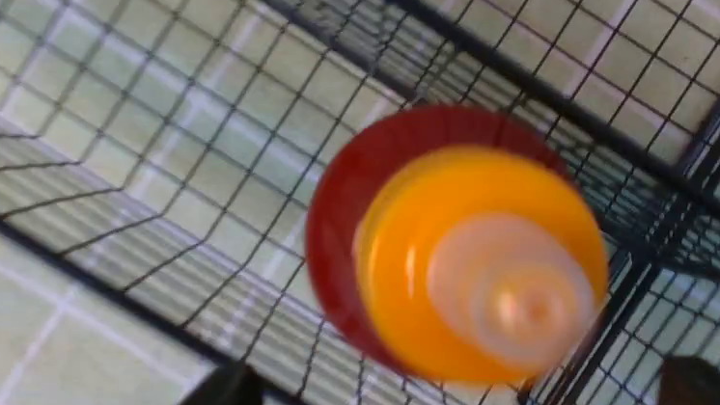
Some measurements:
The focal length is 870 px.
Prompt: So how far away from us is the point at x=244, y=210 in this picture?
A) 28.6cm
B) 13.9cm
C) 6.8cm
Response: A)

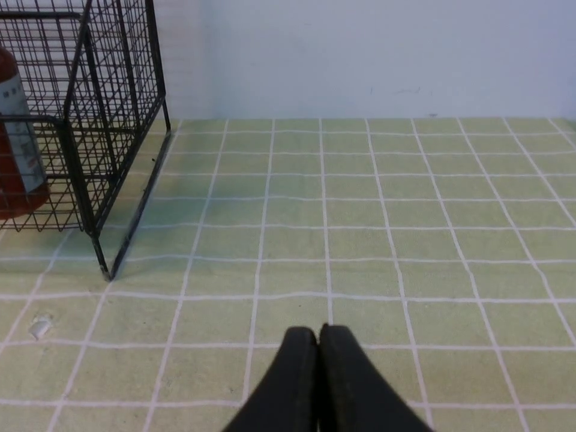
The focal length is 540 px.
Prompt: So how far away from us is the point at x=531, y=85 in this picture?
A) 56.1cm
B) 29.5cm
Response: A)

